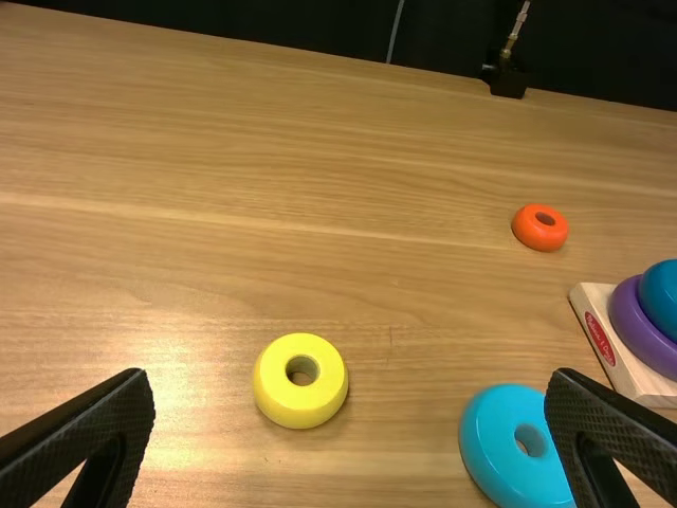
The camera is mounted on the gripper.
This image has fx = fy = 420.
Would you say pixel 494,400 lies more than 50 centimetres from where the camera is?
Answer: no
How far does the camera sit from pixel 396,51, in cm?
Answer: 58.6 centimetres
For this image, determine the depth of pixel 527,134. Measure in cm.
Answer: 48.5 centimetres
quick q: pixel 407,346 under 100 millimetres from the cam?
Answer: no
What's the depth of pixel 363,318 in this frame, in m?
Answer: 0.259 metres
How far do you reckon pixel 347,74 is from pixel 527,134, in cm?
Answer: 23.1 centimetres
